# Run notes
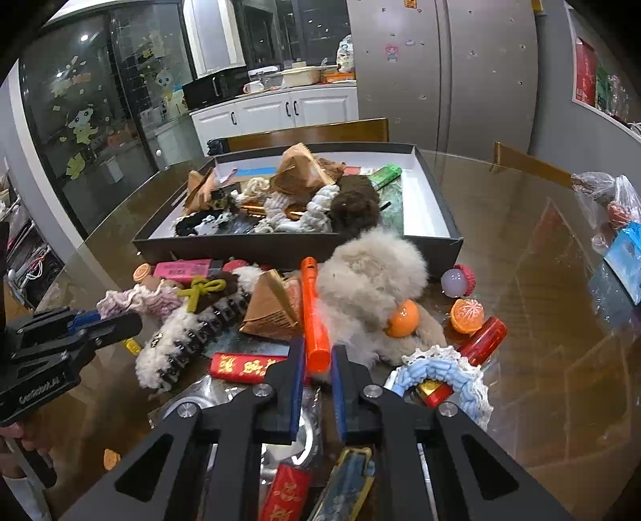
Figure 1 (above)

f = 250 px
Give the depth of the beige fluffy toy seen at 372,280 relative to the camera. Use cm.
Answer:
11.8 centimetres
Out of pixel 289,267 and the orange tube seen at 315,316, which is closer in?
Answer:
the orange tube seen at 315,316
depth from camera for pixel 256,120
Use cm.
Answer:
145.3 centimetres
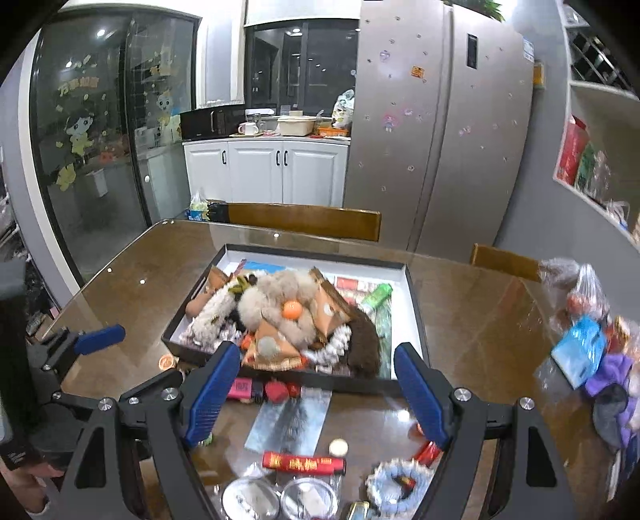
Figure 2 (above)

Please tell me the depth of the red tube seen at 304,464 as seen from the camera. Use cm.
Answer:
18.1 centimetres
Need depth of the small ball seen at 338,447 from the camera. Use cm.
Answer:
20.1 centimetres
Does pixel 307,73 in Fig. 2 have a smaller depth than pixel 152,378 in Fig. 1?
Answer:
no
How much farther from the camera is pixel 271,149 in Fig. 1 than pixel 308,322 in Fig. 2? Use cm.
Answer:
7.1 centimetres
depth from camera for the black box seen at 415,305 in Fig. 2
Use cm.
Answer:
32.3 centimetres
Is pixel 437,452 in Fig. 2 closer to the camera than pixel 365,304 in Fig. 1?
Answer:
no
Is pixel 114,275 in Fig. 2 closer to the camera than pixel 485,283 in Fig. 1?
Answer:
no
